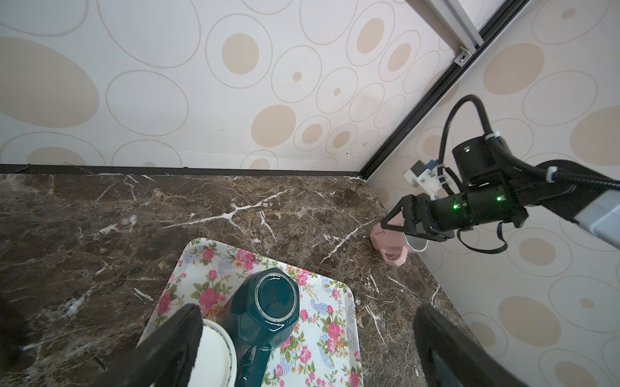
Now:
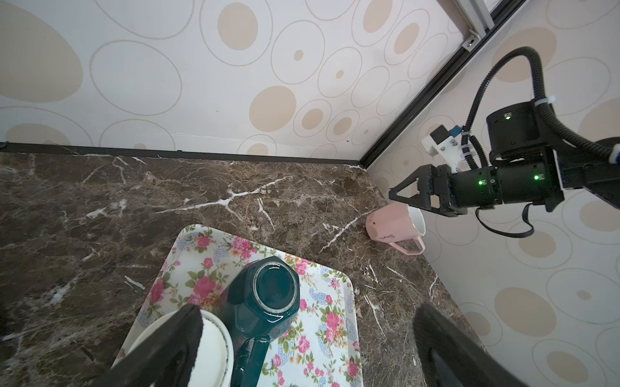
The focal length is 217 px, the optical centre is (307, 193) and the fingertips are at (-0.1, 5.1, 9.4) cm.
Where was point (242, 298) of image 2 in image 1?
[244, 308]
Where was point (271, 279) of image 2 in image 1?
[272, 289]
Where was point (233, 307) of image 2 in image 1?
[236, 317]
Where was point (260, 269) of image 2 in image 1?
[262, 280]
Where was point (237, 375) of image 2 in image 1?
[240, 384]
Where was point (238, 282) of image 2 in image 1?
[240, 293]
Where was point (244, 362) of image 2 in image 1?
[247, 371]
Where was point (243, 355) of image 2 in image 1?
[246, 365]
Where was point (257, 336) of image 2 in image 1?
[259, 344]
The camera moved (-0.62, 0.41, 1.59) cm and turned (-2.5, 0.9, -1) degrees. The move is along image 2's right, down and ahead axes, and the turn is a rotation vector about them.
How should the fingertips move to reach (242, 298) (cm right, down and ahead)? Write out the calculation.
In image 1: (244, 308)
Lens distortion: small
Corrected for the turn = (244, 308) rotated by (2.5, -0.9, 1) degrees = (240, 296)
Shift in x = 240 − 242 = -2 px, too small to triangulate
Depth by eye ≈ 20.1 cm
Right of the camera ≈ -6.0 cm
Down from the camera ≈ 9.1 cm
From the fingertips = (right, down, depth) − fingertips = (-6.0, 9.1, 20.1) − (-0.1, 5.1, 9.4) = (-5.9, 4.0, 10.7) cm
Between the fingers? no
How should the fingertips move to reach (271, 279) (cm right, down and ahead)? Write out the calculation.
In image 1: (272, 289)
Lens distortion: small
Corrected for the turn = (272, 289) rotated by (2.5, -0.9, 1) degrees = (268, 277)
Shift in x = 268 − 271 = -3 px, too small to triangulate
Depth by eye ≈ 21.6 cm
Right of the camera ≈ -3.6 cm
Down from the camera ≈ 7.9 cm
From the fingertips = (right, down, depth) − fingertips = (-3.6, 7.9, 21.6) − (-0.1, 5.1, 9.4) = (-3.5, 2.8, 12.2) cm
Between the fingers? no
